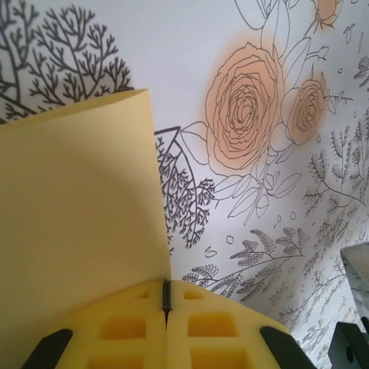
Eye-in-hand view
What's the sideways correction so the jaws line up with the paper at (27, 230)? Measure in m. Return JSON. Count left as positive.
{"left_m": 0.028}
